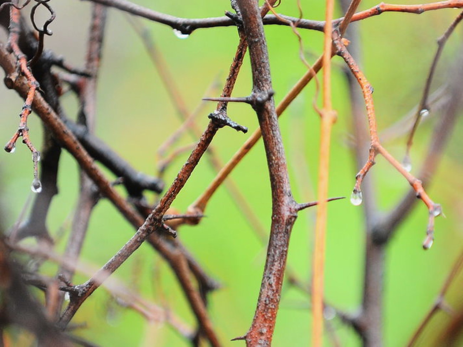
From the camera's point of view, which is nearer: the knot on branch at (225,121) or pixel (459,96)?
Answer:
The knot on branch at (225,121)
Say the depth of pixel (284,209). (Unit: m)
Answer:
0.236 m
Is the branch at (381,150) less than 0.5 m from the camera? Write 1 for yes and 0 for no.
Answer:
1
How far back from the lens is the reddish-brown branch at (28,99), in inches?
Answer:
9.9 in
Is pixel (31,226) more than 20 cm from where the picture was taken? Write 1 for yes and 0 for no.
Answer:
1
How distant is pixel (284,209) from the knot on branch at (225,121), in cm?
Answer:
3.2 cm
